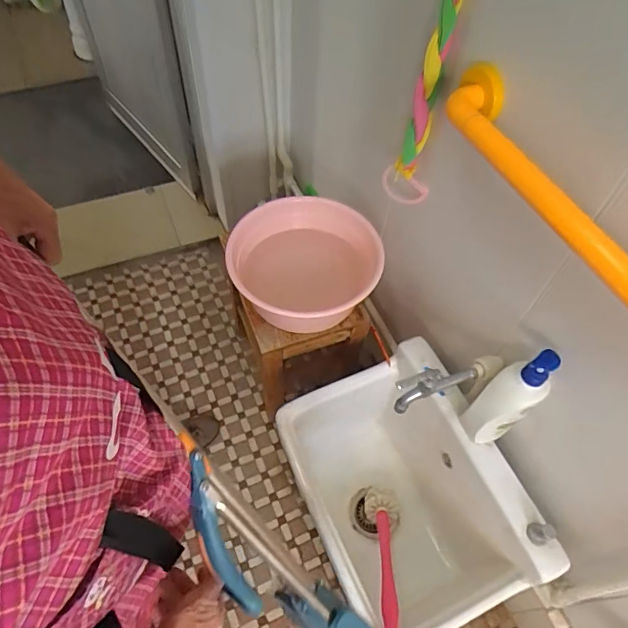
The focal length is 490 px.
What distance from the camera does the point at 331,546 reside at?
881 millimetres

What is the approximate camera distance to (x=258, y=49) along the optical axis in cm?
132.9

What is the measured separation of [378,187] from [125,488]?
1.206 meters

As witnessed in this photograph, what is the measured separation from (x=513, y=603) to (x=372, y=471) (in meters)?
0.452

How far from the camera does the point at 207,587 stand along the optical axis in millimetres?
518

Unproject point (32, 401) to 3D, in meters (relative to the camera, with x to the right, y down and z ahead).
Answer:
(-0.119, 0.037, 0.208)

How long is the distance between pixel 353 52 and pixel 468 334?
26.96 inches

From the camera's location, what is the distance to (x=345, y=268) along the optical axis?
3.546 feet

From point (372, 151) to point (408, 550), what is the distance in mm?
1023

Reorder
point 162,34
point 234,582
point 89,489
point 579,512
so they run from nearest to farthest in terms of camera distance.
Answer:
1. point 89,489
2. point 234,582
3. point 579,512
4. point 162,34

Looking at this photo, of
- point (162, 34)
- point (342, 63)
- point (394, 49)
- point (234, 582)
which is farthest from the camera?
point (162, 34)

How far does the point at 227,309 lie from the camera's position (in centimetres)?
165.9

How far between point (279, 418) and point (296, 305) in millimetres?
234

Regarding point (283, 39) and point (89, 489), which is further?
point (283, 39)

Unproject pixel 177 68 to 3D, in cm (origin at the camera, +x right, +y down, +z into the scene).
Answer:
(-40.4, -72.8, 146.1)

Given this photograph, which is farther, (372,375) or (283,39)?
(283,39)

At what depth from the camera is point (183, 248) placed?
1.866m

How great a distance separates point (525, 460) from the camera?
0.947m

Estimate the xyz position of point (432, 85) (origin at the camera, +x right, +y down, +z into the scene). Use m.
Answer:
(0.193, -0.374, 0.806)

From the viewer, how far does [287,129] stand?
4.883 feet

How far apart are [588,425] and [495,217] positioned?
0.372m

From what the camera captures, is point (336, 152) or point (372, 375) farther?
point (336, 152)

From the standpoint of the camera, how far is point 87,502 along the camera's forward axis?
263mm
